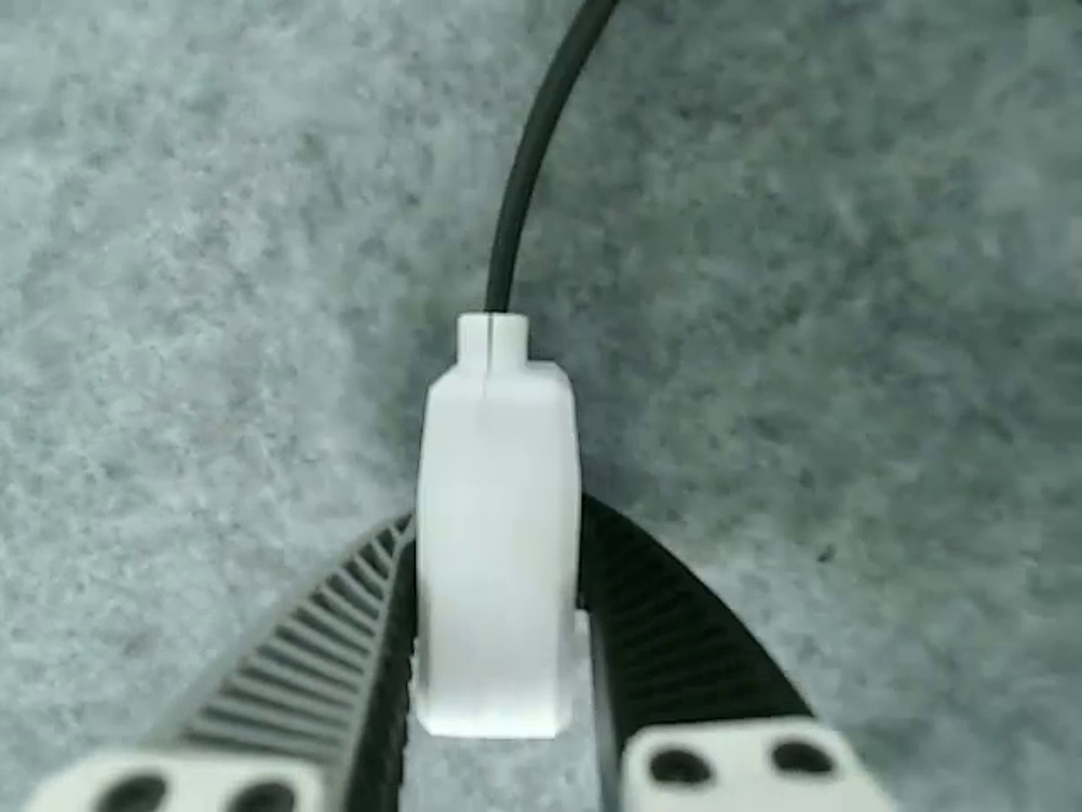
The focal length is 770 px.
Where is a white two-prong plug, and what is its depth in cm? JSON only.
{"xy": [499, 542], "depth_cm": 10.0}
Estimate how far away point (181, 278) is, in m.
0.121
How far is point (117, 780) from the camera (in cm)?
6.9
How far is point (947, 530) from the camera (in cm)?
11.3
